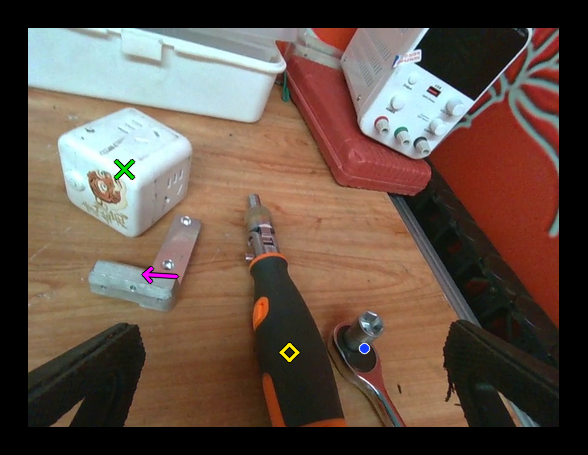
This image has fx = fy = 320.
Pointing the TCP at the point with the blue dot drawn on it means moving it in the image down.
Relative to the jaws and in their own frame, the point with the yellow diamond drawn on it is 2 mm left, 60 mm down and 48 mm forward.
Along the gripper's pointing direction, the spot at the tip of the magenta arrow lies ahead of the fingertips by 77 mm.
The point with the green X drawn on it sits 142 mm from the gripper's fingertips.
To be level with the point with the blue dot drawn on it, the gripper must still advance 78 mm.
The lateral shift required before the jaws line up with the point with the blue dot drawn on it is 45 mm right.
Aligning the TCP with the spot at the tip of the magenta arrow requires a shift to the left.
